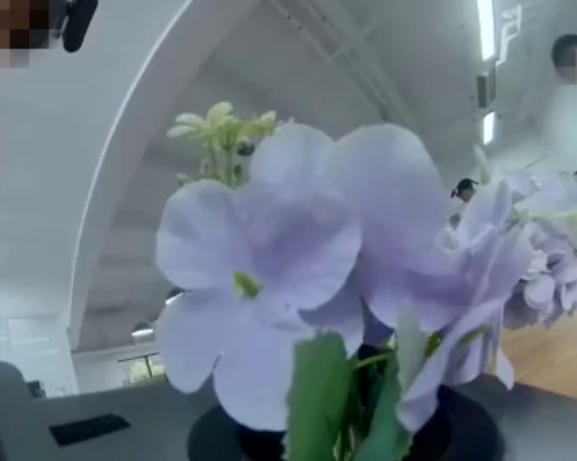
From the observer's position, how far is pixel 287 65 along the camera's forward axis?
2.499 meters

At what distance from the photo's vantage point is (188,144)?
3.173m

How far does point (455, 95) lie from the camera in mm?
3208

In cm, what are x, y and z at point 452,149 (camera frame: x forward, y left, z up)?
(482.0, -382.4, 199.1)

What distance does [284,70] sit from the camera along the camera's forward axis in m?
2.552

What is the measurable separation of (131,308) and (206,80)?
5890 millimetres

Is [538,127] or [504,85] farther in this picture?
[538,127]

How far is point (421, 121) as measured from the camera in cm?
375.0

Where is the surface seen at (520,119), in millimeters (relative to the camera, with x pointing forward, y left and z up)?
(3629, -5044, 2561)

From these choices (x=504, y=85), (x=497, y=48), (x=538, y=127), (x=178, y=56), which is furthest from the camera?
(x=538, y=127)

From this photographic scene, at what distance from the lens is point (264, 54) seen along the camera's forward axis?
2314 millimetres

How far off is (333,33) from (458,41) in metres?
1.835

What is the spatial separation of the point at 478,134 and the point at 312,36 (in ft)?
15.507

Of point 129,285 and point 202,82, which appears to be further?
point 129,285

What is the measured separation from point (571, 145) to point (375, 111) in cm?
402.7

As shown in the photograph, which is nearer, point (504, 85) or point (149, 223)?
point (504, 85)

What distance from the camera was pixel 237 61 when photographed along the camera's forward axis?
231.9 centimetres

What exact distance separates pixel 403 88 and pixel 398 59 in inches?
22.24

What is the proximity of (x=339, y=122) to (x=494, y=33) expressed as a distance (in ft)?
7.937

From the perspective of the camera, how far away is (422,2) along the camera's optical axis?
5.836 ft

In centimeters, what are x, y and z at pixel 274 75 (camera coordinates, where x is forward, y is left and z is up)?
(258.8, 22.7, 176.1)

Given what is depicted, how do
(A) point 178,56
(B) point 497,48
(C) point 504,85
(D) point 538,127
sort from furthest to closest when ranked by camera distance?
(D) point 538,127
(C) point 504,85
(B) point 497,48
(A) point 178,56

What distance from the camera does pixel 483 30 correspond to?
5.065 feet
